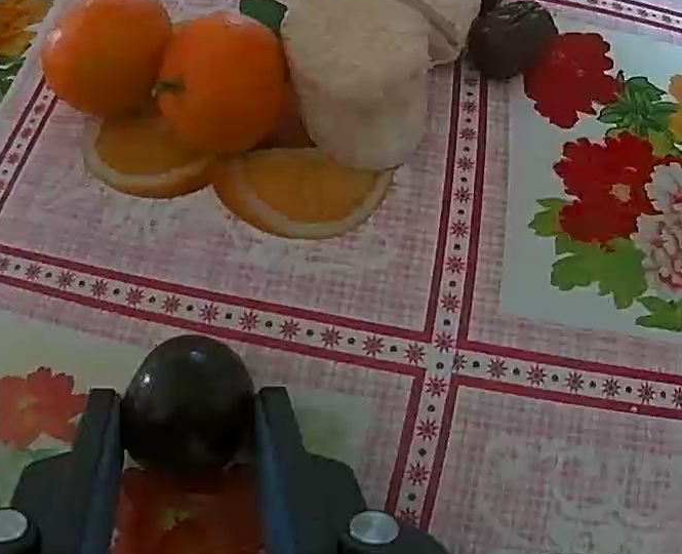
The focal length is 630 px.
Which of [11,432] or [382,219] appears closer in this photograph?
[11,432]

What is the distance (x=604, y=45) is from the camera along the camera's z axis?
0.17 metres

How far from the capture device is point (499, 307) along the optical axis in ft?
0.46

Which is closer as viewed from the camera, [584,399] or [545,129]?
[584,399]

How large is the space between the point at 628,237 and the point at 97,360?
0.13 meters

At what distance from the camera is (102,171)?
15.5 centimetres

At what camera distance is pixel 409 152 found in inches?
6.04

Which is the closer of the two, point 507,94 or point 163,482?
point 163,482

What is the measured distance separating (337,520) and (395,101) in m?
0.09

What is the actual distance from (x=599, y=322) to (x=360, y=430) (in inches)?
2.37

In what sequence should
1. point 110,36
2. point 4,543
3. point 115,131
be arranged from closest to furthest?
1. point 4,543
2. point 110,36
3. point 115,131

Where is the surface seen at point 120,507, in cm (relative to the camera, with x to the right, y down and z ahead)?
(-4.4, 4.9, 12.0)

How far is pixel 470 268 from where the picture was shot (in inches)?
5.66

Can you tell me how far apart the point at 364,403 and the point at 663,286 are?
7.9 cm

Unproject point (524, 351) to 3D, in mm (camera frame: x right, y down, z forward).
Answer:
(41, 16, 135)

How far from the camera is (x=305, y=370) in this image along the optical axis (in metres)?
0.13

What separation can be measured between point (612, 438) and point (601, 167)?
68 millimetres

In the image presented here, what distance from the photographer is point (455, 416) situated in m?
0.13

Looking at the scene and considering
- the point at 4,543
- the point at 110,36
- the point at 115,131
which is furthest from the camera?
the point at 115,131

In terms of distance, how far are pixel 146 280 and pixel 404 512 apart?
78 mm

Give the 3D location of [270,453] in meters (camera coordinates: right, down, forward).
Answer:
(-0.011, 0.029, 0.100)

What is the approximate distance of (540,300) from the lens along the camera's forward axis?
0.461ft

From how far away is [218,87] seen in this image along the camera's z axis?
0.14m
